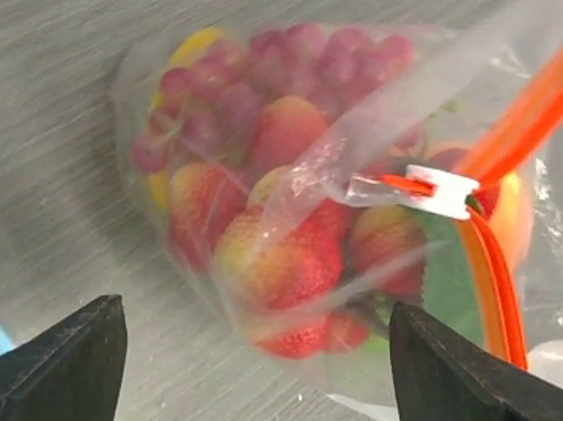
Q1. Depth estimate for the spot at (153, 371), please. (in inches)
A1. 12.9in.

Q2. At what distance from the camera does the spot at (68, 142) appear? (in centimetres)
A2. 30.6cm.

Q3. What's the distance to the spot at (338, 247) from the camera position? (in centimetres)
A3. 18.8cm.

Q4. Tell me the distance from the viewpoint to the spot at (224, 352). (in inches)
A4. 13.7in.

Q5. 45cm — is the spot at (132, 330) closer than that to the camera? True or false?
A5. True.

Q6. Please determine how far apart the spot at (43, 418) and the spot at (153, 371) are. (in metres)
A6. 0.245m.

